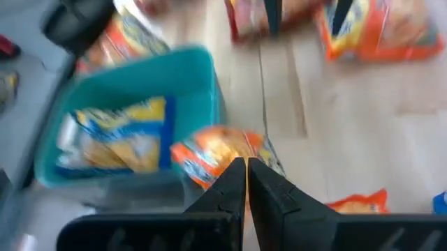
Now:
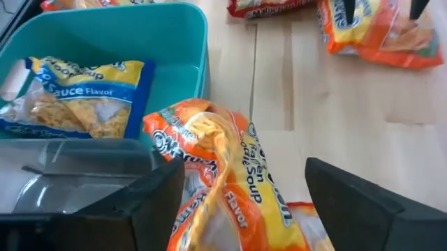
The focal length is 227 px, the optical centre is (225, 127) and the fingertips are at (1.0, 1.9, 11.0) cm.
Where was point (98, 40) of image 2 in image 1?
[126, 88]
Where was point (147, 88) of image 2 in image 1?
[171, 120]
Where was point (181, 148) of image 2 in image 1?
[206, 171]
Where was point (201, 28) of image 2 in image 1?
[208, 63]
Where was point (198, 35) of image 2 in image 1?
[206, 69]
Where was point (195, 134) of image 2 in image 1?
[215, 158]
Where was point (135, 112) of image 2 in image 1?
[165, 143]
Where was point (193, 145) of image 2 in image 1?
[214, 167]
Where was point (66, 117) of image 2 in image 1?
[110, 157]
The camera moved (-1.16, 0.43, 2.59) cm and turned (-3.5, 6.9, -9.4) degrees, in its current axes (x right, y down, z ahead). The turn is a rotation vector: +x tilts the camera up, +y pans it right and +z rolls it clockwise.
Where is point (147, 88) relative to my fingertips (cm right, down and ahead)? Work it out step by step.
Match in image 1: (171, 120)
Lens distortion: small
With the camera's turn undone = (171, 120) rotated by (3.5, -6.9, 9.4) degrees = (144, 94)
Parallax in y = 94 − 88 = 6 px, too small to triangulate
Estimated depth ≈ 26.2 cm
Right of the camera = (x − centre x) × depth / focal length = (147 − 225) × 26.2 / 227 = -9.0 cm
Down from the camera = (y − centre y) × depth / focal length = (88 − 127) × 26.2 / 227 = -4.5 cm
Offset = (right, down, depth) − fingertips = (-9.0, -4.5, 26.2) − (1.0, 1.9, 11.0) = (-10.0, -6.4, 15.2) cm
Between the fingers? no
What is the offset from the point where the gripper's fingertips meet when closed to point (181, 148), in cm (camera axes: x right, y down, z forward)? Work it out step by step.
Match in image 1: (206, 171)
Lens distortion: small
With the camera's turn undone = (206, 171) rotated by (3.5, -6.9, 9.4) degrees = (173, 152)
Parallax in x = 173 − 181 = -8 px, too small to triangulate
Estimated depth ≈ 13.8 cm
Right of the camera = (x − centre x) × depth / focal length = (181 − 225) × 13.8 / 227 = -2.7 cm
Down from the camera = (y − centre y) × depth / focal length = (148 − 127) × 13.8 / 227 = 1.3 cm
Offset = (right, down, depth) − fingertips = (-2.7, 1.3, 13.8) − (1.0, 1.9, 11.0) = (-3.7, -0.6, 2.8) cm
Between the fingers? no
